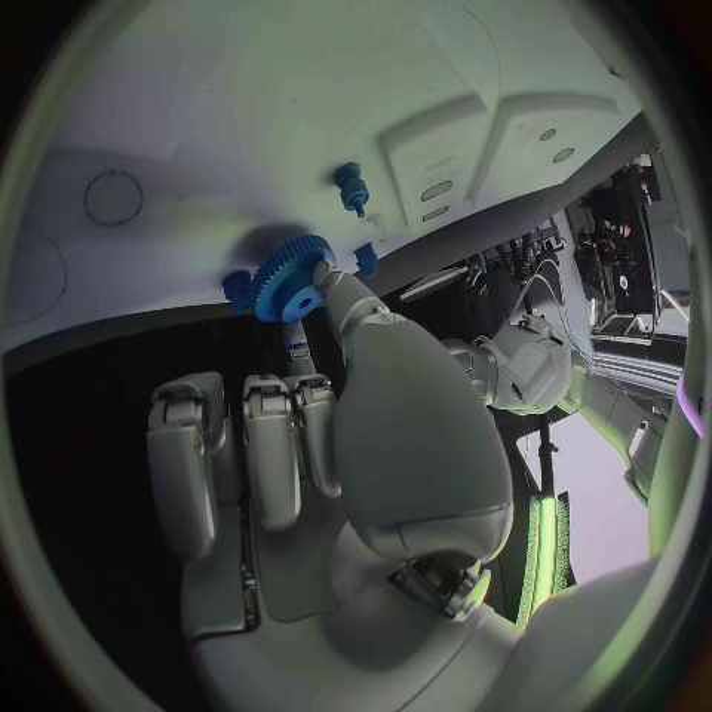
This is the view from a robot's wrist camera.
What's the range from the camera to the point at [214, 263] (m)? 0.102
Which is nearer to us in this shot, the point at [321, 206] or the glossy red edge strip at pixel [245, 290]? Glossy red edge strip not visible.
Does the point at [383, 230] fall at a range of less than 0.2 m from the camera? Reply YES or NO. YES.
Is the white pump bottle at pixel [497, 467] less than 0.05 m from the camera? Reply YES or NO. No white pump bottle visible.
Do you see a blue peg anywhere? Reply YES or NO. YES.
